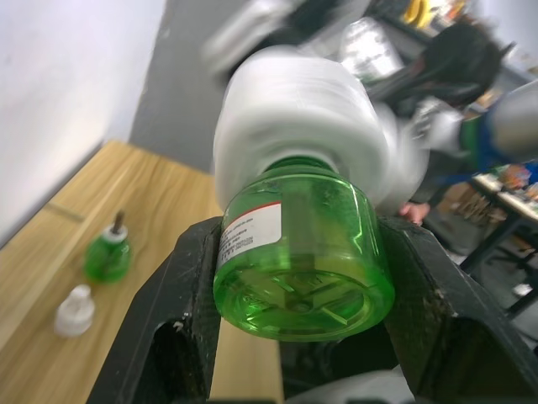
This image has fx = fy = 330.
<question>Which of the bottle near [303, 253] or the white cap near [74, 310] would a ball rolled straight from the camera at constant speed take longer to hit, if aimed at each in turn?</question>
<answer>the white cap</answer>
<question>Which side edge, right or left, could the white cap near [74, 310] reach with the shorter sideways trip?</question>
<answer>left</answer>
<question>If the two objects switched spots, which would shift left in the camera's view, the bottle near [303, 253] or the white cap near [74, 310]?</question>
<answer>the bottle</answer>
